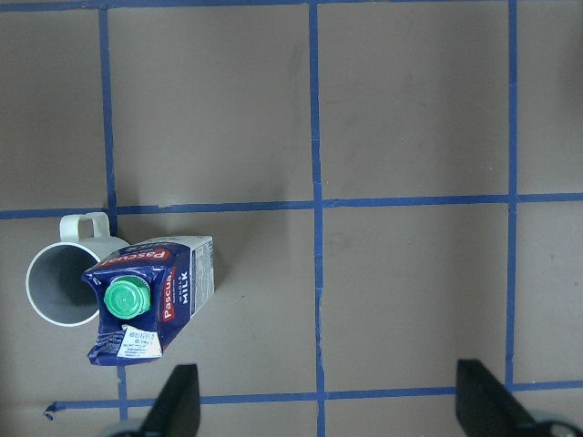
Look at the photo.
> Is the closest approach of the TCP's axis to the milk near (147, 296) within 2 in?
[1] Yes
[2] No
2
